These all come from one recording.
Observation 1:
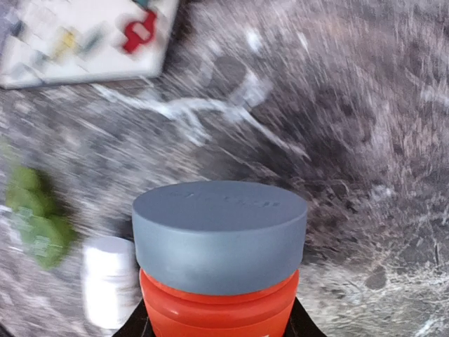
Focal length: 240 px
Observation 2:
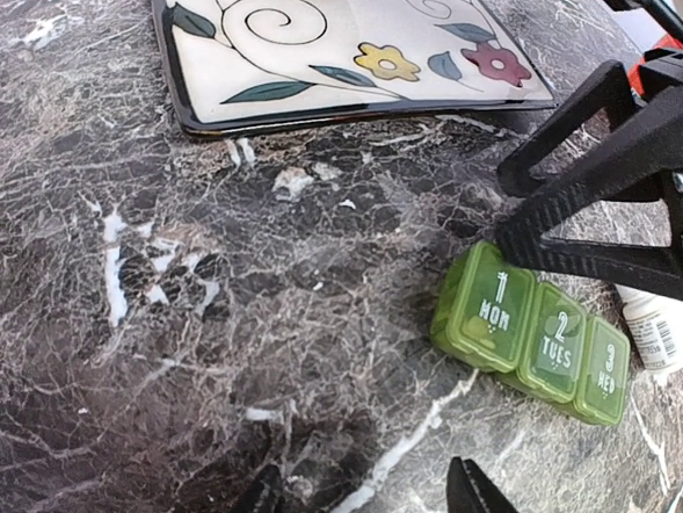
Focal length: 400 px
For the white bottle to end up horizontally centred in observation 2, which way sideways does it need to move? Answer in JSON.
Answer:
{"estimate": "left"}
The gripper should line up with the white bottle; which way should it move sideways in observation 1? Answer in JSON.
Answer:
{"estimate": "left"}
